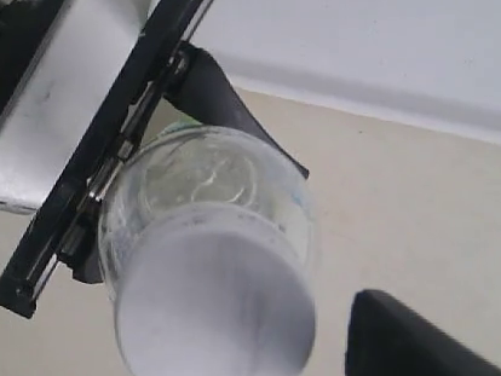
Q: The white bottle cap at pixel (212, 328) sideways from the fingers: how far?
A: 0.6 cm right
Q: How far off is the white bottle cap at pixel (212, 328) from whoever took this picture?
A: roughly 9.7 cm
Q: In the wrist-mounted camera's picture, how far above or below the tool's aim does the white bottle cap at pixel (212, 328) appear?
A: 1.5 cm up
